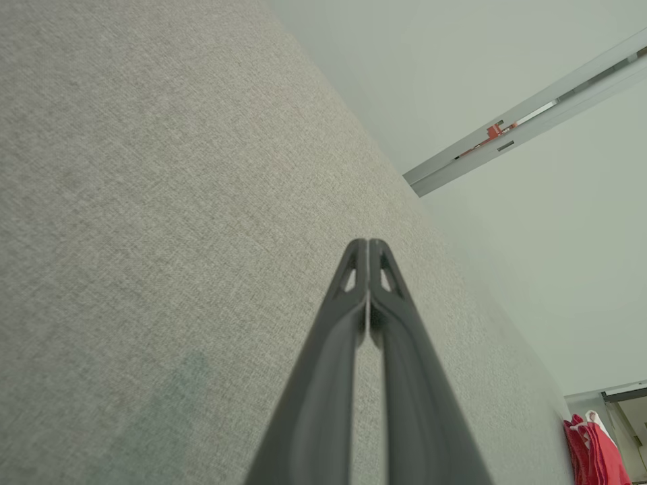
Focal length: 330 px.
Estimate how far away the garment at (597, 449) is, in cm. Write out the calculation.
Real size ~ 6.7 cm
Edges: (570, 455), (616, 446)
Size in the image = sqrt((616 - 570)**2 + (455 - 446)**2) = 47 px
Depth = focal length * real size / size in the image = 330 * 6.7 / 47 = 47.0 cm
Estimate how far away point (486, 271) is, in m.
0.911
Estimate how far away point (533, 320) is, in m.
0.985
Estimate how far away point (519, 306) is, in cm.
96.7
